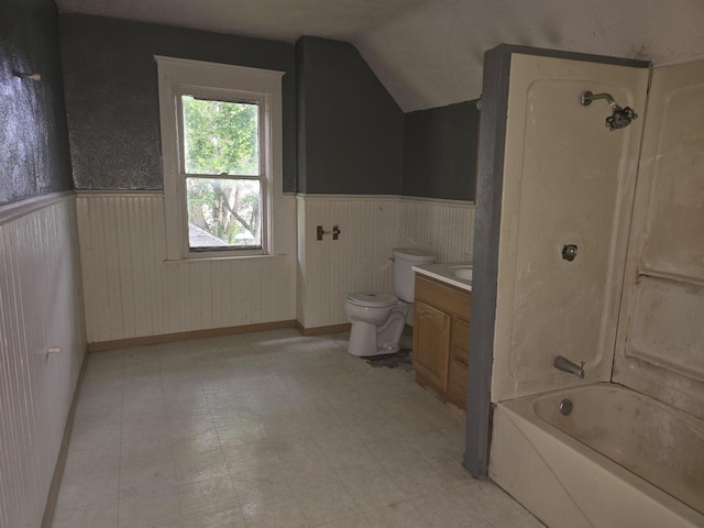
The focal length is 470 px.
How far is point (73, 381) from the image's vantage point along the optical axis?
8.70 ft

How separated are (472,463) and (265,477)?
3.04 feet

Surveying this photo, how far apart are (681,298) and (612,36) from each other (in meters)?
1.17

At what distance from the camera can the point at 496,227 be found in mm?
1889

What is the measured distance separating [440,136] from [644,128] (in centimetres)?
166

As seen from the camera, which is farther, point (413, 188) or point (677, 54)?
point (413, 188)

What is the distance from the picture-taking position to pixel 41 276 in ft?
6.15

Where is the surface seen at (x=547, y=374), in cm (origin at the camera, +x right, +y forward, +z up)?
(89, 212, -50)

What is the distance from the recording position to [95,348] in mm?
3443

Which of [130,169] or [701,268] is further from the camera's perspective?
[130,169]

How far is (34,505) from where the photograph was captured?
60.2 inches

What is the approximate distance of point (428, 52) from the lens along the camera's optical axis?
3.10 metres

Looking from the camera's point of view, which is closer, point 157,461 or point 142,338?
point 157,461

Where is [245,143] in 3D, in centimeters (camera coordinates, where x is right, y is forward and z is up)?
(-84, 371, 96)

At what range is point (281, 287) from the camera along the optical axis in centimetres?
398

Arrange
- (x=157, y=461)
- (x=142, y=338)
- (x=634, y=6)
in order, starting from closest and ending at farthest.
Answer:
(x=634, y=6)
(x=157, y=461)
(x=142, y=338)

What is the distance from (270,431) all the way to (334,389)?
0.59m

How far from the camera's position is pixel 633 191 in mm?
2080

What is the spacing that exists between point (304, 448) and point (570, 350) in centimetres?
134

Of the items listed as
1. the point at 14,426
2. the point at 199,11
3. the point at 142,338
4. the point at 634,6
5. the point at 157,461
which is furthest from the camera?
the point at 142,338

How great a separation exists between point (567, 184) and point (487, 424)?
3.56ft

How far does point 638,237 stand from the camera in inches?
82.7

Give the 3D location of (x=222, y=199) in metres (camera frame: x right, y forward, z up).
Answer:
(-1.02, 3.70, 0.51)
